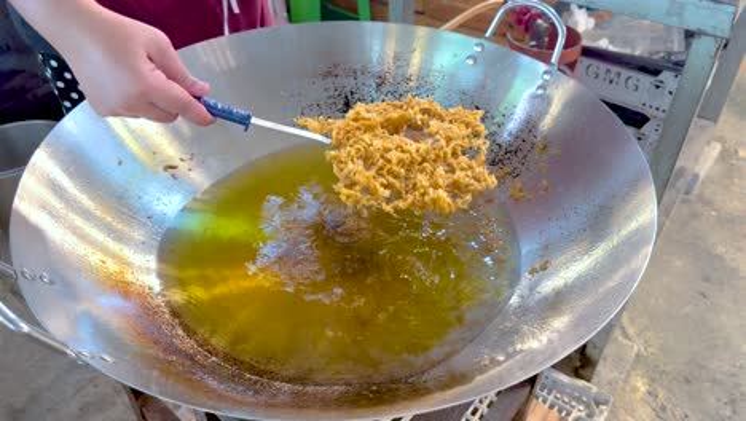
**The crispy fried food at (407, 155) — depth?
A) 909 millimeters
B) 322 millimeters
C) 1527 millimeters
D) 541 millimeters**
A

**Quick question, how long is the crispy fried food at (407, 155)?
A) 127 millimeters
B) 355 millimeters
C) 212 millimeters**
C

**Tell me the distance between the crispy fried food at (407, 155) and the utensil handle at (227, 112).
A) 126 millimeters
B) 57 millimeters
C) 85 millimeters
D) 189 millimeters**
D

